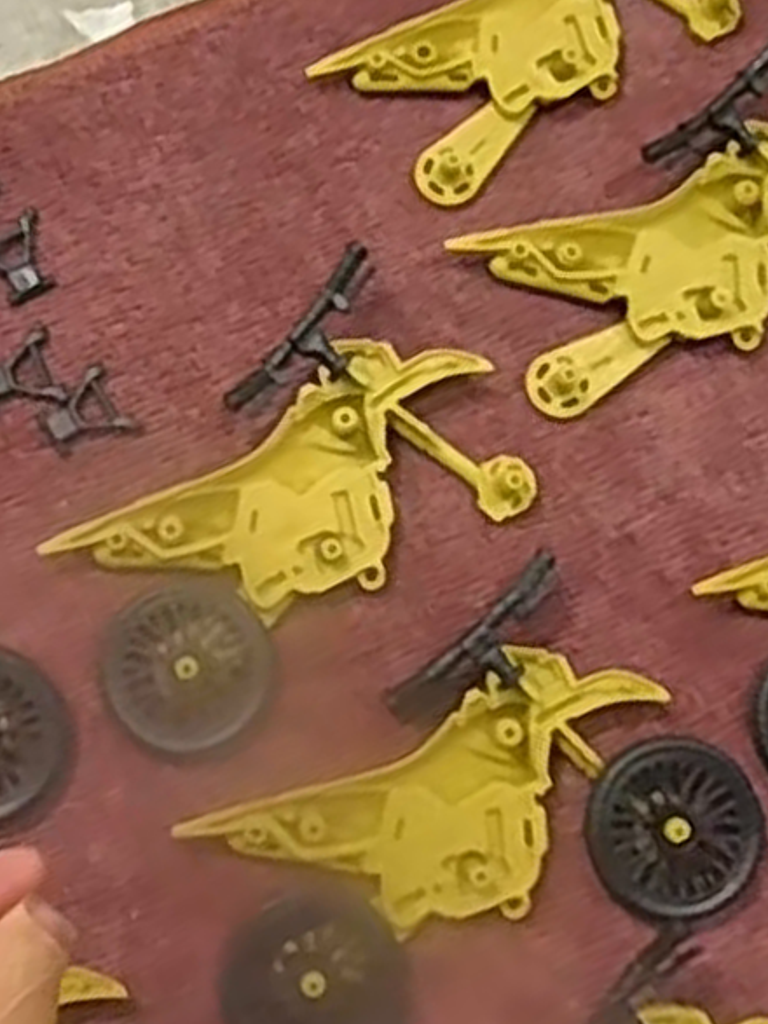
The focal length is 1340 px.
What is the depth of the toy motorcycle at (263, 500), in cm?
30.5
